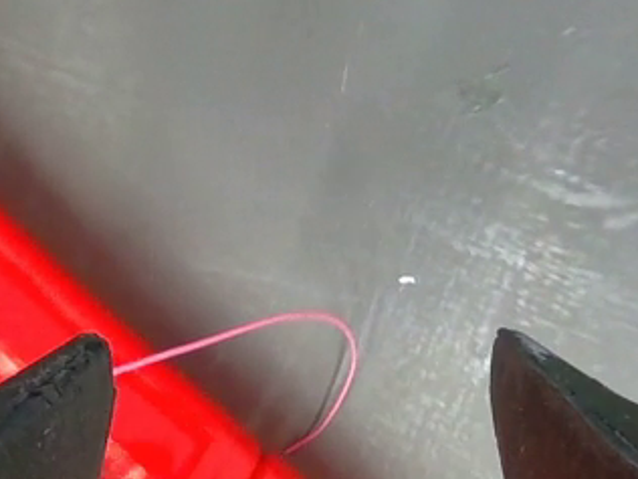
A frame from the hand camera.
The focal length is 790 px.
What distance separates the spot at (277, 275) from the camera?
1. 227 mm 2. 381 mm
1
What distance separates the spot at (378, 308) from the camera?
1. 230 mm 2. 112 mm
1
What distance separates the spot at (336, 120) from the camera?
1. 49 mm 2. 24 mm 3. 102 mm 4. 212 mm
4
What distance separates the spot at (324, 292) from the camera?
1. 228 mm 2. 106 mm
1
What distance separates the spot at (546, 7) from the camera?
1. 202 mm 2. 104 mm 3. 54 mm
1
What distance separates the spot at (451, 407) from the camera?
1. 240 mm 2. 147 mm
1
